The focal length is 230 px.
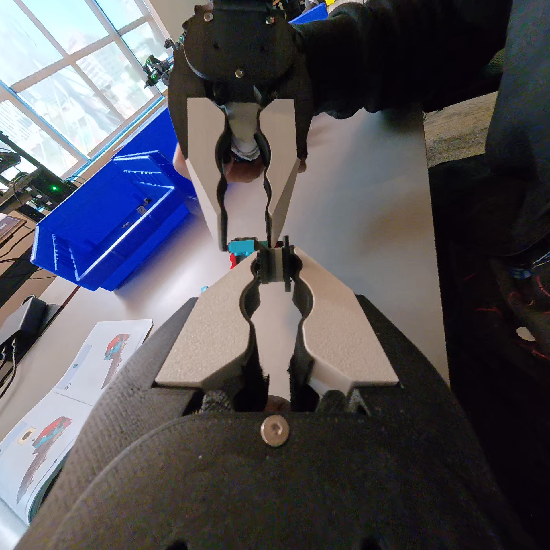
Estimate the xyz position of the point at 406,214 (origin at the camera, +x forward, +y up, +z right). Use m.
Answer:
(0.207, 0.055, 0.118)

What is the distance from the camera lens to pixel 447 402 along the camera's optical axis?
0.194 feet

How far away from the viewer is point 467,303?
0.200 meters

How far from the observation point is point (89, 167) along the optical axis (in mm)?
2316

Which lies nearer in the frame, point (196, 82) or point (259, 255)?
point (259, 255)

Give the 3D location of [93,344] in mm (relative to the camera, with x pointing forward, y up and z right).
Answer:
(313, -95, -246)

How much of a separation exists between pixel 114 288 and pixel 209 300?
36.5cm

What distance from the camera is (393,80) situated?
0.799 feet

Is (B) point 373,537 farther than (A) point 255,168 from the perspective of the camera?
No

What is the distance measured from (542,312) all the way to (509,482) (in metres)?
0.114

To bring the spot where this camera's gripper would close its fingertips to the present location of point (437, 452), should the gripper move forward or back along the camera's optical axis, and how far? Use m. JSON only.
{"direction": "back", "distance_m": 0.102}

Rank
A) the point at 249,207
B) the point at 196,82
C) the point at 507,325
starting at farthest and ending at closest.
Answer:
the point at 249,207, the point at 507,325, the point at 196,82

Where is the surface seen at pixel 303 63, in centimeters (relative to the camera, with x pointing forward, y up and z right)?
(15.7, 14.4, 1.9)

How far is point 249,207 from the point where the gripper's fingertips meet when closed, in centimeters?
20.7

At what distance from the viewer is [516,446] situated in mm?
159

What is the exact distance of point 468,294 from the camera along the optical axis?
7.97 inches

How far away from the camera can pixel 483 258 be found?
20.8 cm

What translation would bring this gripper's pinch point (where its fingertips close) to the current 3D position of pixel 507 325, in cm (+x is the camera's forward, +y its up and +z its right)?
(2.5, -5.5, 17.8)

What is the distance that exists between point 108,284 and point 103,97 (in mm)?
3428

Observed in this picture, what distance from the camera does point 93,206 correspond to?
0.525 metres

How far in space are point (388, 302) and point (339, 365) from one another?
12.1cm

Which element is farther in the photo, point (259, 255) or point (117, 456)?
point (259, 255)

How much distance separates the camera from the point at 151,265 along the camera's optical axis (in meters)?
0.371

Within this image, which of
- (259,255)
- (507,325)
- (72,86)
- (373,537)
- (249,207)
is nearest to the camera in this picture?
(373,537)

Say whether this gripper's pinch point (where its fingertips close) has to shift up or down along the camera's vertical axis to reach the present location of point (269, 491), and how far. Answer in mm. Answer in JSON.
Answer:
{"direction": "down", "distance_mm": 56}

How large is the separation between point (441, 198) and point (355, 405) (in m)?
0.305

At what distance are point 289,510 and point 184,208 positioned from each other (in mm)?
429
